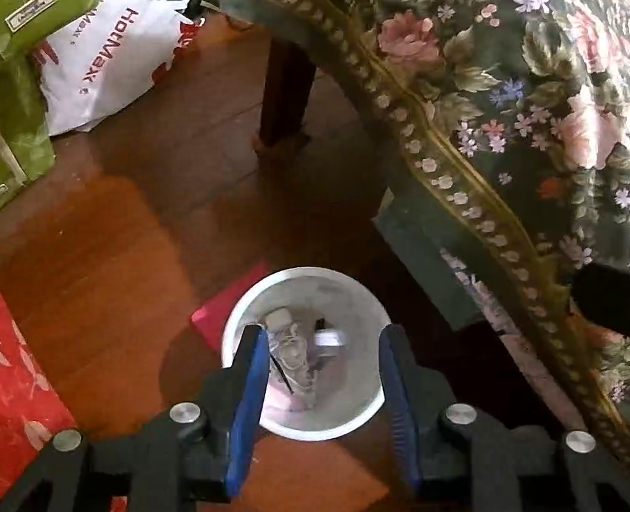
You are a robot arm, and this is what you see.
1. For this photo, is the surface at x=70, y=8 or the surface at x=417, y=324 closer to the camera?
The surface at x=70, y=8
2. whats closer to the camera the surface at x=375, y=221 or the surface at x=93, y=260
The surface at x=93, y=260
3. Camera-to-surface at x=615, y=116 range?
Roughly 21.2 cm
